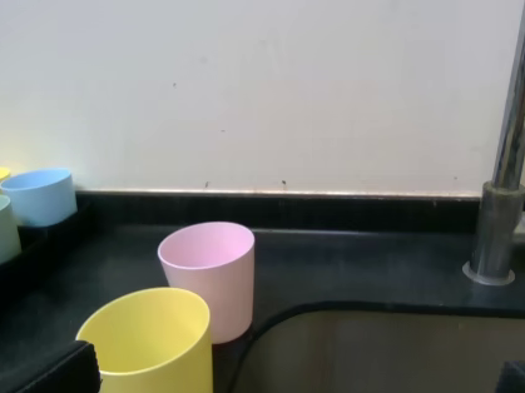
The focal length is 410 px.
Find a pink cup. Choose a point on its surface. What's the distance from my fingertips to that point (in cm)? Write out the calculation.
Where the fingertips would meet: pixel (297, 374), depth ~ 9.7 cm
Pink cup: pixel (207, 249), depth ~ 35.6 cm
Ahead = object depth - fingertip depth = 35.6 - 9.7 = 25.9 cm
Right of the fingertips ~ -7.7 cm
Down from the fingertips ~ -1.7 cm
Distance = sqrt(ahead**2 + right**2 + down**2) = sqrt(25.9**2 + (-7.7)**2 + (-1.7)**2) = 27.1 cm
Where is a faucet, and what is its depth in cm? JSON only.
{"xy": [508, 227], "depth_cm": 37.9}
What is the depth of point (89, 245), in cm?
50.7
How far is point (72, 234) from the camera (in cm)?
49.7
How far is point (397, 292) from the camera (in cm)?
39.0
